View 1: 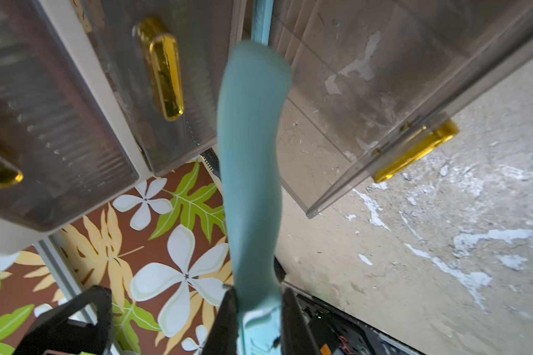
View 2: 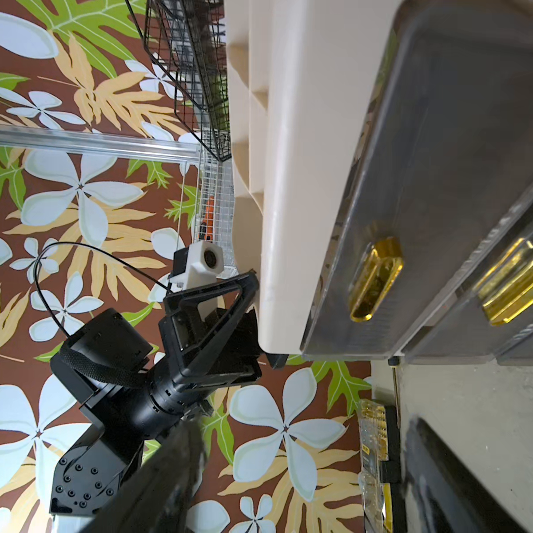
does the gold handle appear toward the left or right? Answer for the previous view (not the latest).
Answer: left
